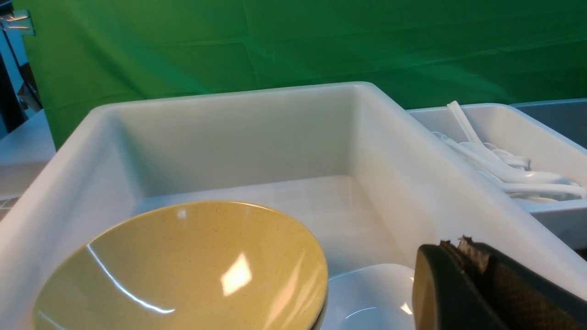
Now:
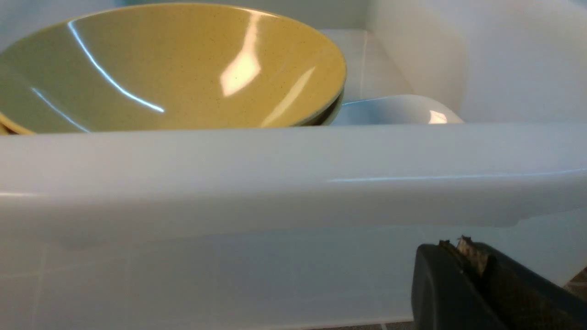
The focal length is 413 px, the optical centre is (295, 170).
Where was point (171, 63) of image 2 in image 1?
[177, 259]
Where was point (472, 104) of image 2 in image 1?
hidden
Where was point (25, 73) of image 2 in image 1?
[53, 315]
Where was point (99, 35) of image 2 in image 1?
[114, 248]
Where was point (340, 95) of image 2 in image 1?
[324, 304]
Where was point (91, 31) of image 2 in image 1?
[106, 248]
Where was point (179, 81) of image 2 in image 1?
[184, 274]
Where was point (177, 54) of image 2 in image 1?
[182, 249]
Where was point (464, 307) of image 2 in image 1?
on the gripper
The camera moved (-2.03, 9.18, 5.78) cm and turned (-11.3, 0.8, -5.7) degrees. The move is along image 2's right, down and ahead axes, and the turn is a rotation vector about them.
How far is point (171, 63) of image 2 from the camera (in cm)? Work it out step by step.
Match in image 1: (177, 259)
Lens distortion: small
Corrected for the turn = (177, 259) rotated by (11.3, -0.8, 5.7) degrees = (169, 164)
Disparity in y = 164 - 63 = 101 px
Pixels from centre = 164 - 170 = -6 px
Depth = (focal length * move down - pixels from centre * move ahead) / disparity = (413 * 9.18 - (-6) * 5.78) / 101 = (3791.34 - (-34.68)) / 101 = 3826.02 / 101 = 37.9 cm
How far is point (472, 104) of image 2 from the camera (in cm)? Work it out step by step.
Match in image 1: hidden, so can't triangulate
Estimated depth: about 37.7 cm
